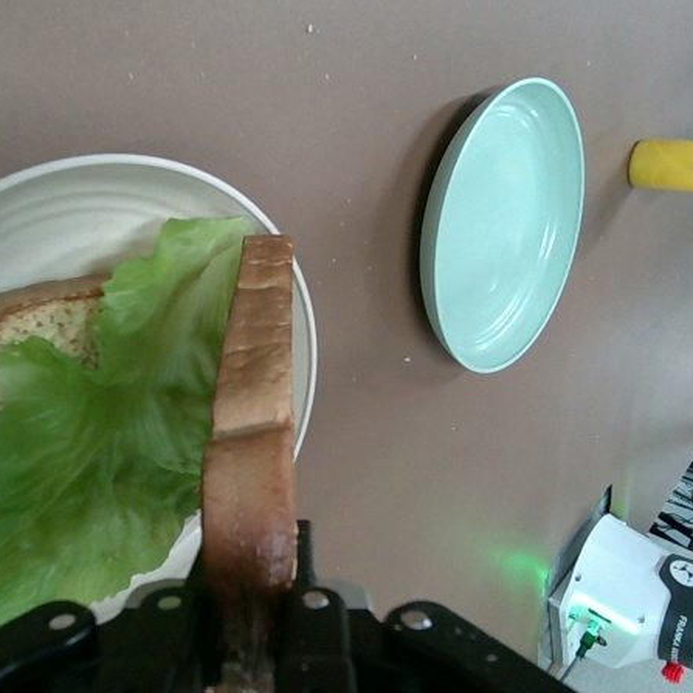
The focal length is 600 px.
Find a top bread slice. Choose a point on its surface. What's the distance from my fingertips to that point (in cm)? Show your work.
Where the fingertips would meet: at (257, 554), depth: about 16.4 cm
Top bread slice: at (253, 414), depth: about 14.1 cm
Forward = object depth - fingertip depth = 14.1 - 16.4 = -2.3 cm
Right of the fingertips: about 0.1 cm
Down from the fingertips: about -4.2 cm
Distance = sqrt(forward^2 + right^2 + down^2) = sqrt((-2.3)^2 + 0.1^2 + (-4.2)^2) = 4.8 cm
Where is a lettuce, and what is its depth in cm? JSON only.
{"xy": [89, 461], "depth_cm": 21.2}
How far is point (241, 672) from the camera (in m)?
0.13
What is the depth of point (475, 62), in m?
0.38
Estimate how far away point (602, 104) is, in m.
0.53
